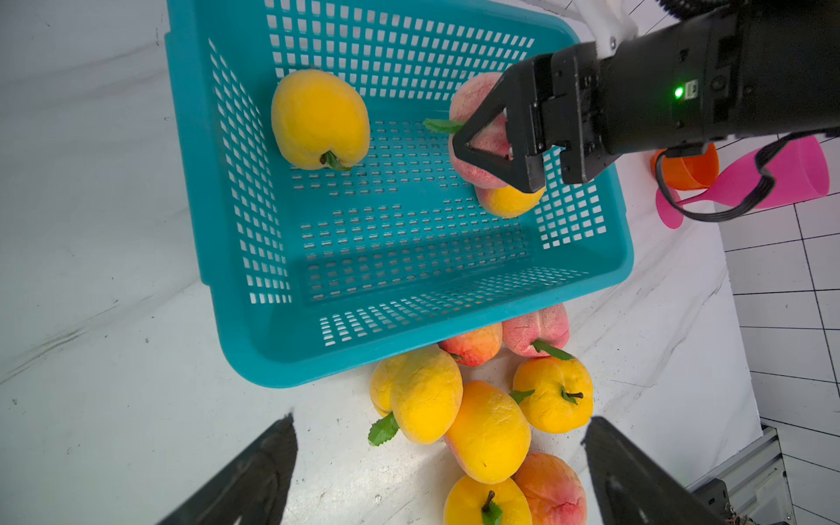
Query: Is the yellow peach positioned to the left or right of the gripper in this frame? Format: JSON
Result: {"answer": "right"}
Query: Is the turquoise basket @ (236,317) positioned to the left or right of the gripper in this frame? Format: JSON
Result: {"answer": "left"}
Query: Forward gap along the approach axis between gripper tips and the yellow peach, in centimeters? Format: JSON
Result: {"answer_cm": 23.3}
Query: Along the gripper's pointing direction, how far is the fingertip plane from the turquoise basket, in centimeters? Format: JSON
Result: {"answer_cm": 6.9}
